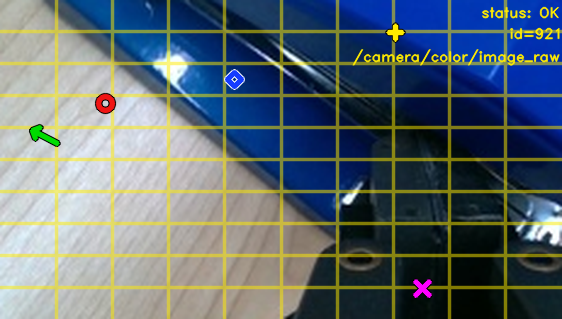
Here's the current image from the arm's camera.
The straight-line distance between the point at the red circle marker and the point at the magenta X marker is eight centimetres.
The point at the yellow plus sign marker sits nine centimetres from the camera.
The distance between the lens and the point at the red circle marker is twelve centimetres.
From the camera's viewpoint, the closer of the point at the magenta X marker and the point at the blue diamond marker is the point at the magenta X marker.
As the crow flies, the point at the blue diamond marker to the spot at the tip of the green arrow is five centimetres.
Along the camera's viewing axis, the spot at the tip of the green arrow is twelve centimetres out.
